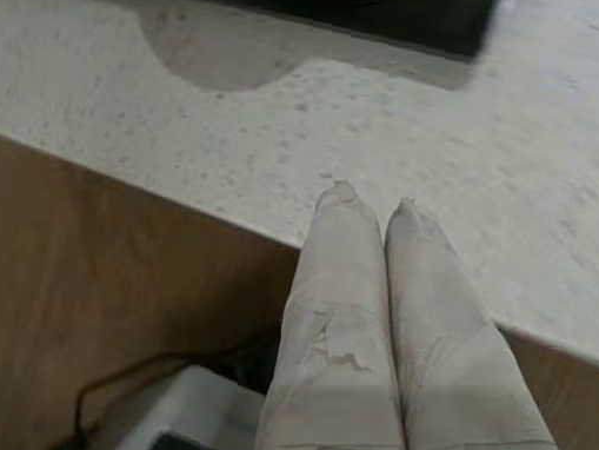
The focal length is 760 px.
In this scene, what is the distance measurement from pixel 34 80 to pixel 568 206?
0.239m

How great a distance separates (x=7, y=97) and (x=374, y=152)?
0.583 feet

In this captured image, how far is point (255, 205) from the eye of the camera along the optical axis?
0.310 meters

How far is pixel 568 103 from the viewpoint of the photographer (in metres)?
0.271

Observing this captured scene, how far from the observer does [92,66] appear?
343mm

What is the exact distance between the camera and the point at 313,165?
302 mm

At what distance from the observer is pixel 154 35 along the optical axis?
334 millimetres

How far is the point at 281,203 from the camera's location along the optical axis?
1.003 ft

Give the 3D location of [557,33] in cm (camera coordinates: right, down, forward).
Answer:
(9.3, -6.8, 27.5)

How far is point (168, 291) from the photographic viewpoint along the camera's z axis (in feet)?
3.939

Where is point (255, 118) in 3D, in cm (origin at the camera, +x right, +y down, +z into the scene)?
(-1.7, -4.3, 31.3)

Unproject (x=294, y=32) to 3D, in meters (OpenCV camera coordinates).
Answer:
(-0.001, -0.077, 0.311)

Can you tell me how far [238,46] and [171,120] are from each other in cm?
4.2

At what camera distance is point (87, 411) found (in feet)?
4.029

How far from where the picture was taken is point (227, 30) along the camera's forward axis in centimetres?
32.2

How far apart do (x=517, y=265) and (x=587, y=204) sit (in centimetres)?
3.2
